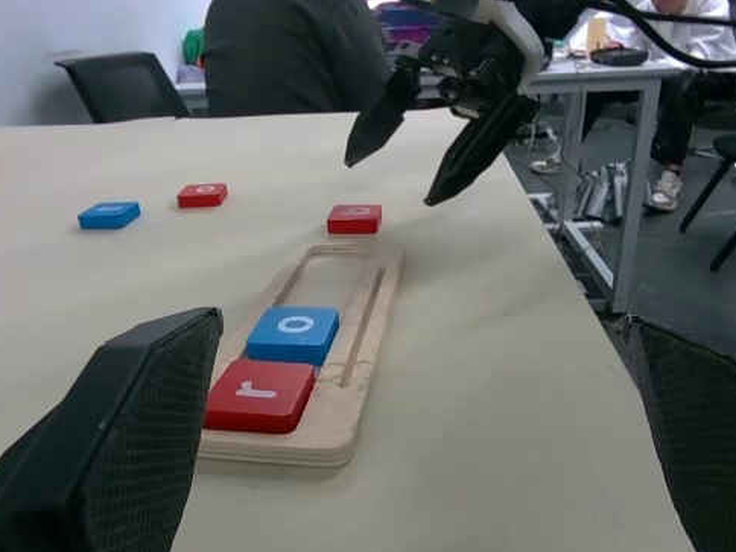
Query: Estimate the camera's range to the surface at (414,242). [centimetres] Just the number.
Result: 33.8
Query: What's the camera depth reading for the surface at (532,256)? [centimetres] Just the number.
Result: 31.4
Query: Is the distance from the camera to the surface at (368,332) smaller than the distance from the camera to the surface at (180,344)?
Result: no
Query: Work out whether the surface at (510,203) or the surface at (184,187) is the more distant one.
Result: surface at (184,187)
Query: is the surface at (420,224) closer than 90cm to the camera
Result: yes
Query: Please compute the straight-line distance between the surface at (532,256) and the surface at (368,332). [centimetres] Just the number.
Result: 12.0
